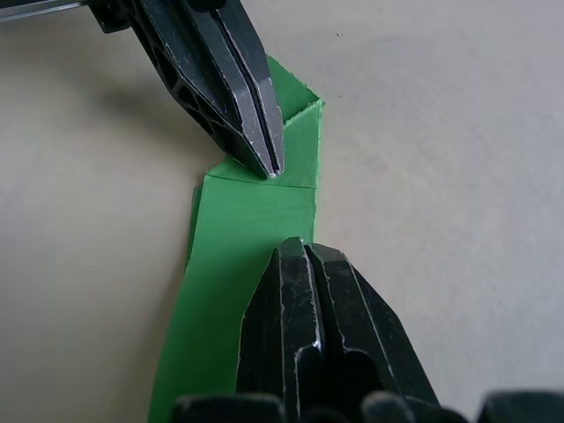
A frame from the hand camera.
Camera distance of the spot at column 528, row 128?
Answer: Somewhere near 13.5 cm.
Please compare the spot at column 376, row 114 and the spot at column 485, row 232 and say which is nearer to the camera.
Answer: It looks like the spot at column 485, row 232 is nearer.
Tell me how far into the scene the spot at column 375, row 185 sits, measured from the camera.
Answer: The camera is 12.1 cm from the spot at column 375, row 185.
